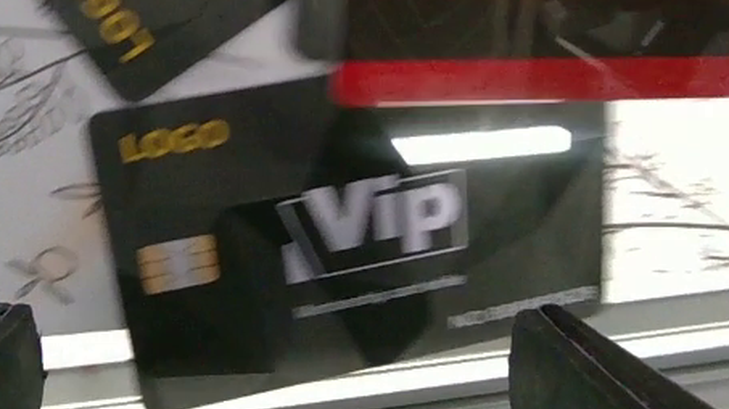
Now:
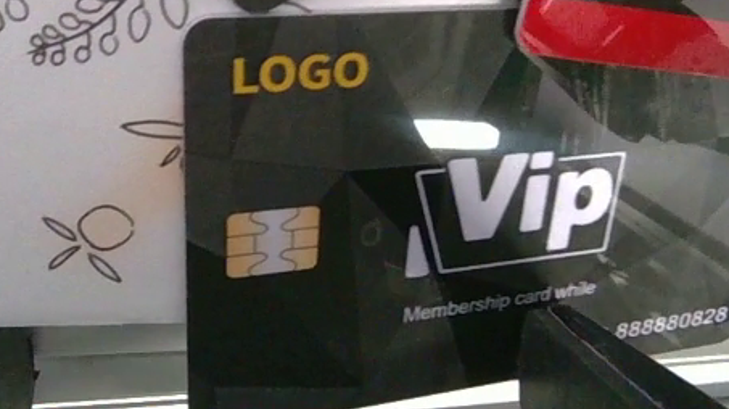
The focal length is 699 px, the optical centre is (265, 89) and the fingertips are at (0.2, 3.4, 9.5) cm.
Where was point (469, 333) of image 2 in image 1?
[360, 324]
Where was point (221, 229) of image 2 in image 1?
[135, 259]
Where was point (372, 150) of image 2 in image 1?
[242, 189]
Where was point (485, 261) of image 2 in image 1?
[354, 266]
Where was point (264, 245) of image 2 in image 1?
[172, 267]
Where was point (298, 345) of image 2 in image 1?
[215, 342]
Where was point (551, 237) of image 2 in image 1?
[408, 242]
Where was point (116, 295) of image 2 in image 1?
[72, 312]
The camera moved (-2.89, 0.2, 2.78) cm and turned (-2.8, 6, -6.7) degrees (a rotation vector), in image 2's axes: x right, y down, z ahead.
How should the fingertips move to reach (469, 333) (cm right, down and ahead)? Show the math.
Match in image 1: (360, 324)
Lens distortion: small
Without the rotation = (360, 324) rotated by (2.8, -6, 6.7) degrees = (260, 290)
Shift in x = 260 − 469 = -209 px
Pixels from centre = 260 − 265 = -5 px
Depth = (focal length × move right − pixels from centre × move ahead) ÷ shift = (699 × (-2.89) − (-5) × 2.78) ÷ (-209) = (-2020.11 − (-13.9)) ÷ (-209) = -2006.21 ÷ (-209) = 9.6 cm
Right of the camera = (x − centre x) × depth ÷ focal length = (469 − 265) × 9.6 ÷ 699 = 2.8 cm
Down from the camera = (y − centre y) × depth ÷ focal length = (333 − 89) × 9.6 ÷ 699 = 3.4 cm
From the fingertips = (right, down, depth) − fingertips = (2.8, 3.4, 9.6) − (0.2, 3.4, 9.5) = (2.6, 0.0, 0.1) cm
Between the fingers? maybe
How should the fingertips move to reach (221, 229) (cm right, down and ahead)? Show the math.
Match in image 1: (135, 259)
Lens distortion: small
Without the rotation = (135, 259) rotated by (2.8, -6, 6.7) degrees = (42, 206)
Shift in x = 42 − 221 = -179 px
Pixels from centre = 42 − 265 = -223 px
Depth = (focal length × move right − pixels from centre × move ahead) ÷ shift = (699 × (-2.89) − (-223) × 2.78) ÷ (-179) = (-2020.11 − (-619.94)) ÷ (-179) = -1400.17 ÷ (-179) = 7.8 cm
Right of the camera = (x − centre x) × depth ÷ focal length = (221 − 265) × 7.8 ÷ 699 = -0.5 cm
Down from the camera = (y − centre y) × depth ÷ focal length = (229 − 89) × 7.8 ÷ 699 = 1.6 cm
From the fingertips = (right, down, depth) − fingertips = (-0.5, 1.6, 7.8) − (0.2, 3.4, 9.5) = (-0.7, -1.8, -1.7) cm
Between the fingers? no
